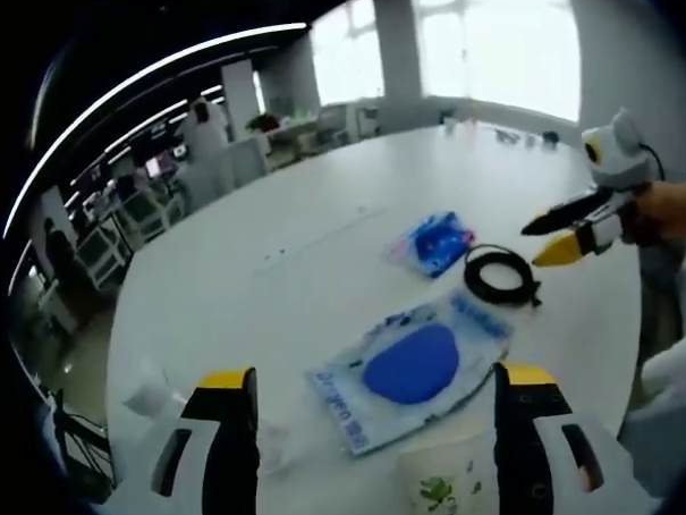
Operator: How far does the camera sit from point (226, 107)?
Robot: 4.153 metres
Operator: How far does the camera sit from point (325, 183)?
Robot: 0.703 metres
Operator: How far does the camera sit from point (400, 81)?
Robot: 2.323 metres
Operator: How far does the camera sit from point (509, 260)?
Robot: 0.304 metres
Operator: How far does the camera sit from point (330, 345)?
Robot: 0.277 metres
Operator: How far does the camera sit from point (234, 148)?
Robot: 1.075 metres
